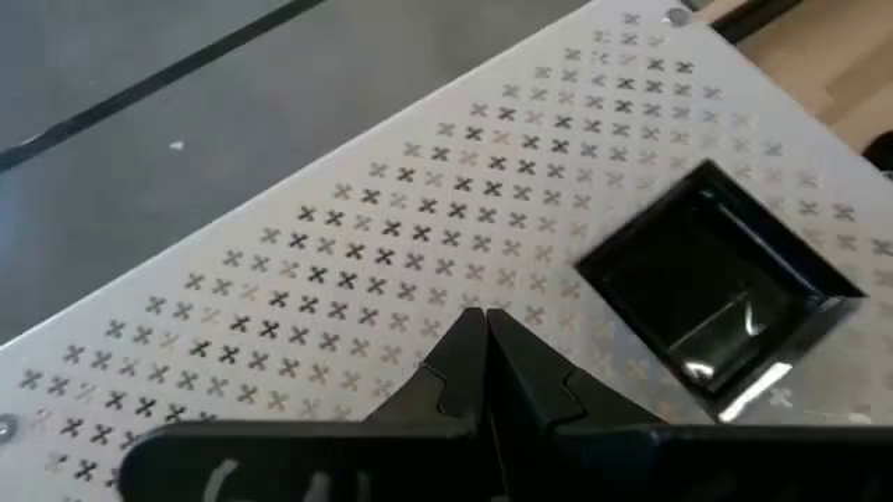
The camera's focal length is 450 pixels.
<question>Can you tell whether the square black mini plate is broader than 2in? (yes/no)</question>
<answer>yes</answer>
<question>Depth estimate for the square black mini plate, please. (Unit: inches)</question>
<answer>5.8in</answer>
